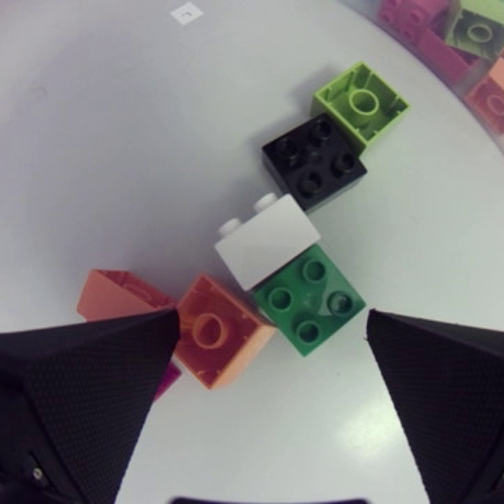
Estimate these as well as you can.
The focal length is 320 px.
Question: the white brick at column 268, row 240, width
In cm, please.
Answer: ~1.9 centimetres.

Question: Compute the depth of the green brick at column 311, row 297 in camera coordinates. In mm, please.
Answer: ~115 millimetres.

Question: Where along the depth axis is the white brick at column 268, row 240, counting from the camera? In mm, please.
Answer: ~107 millimetres.

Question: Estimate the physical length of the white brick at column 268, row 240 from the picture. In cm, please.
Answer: ~3.1 centimetres.

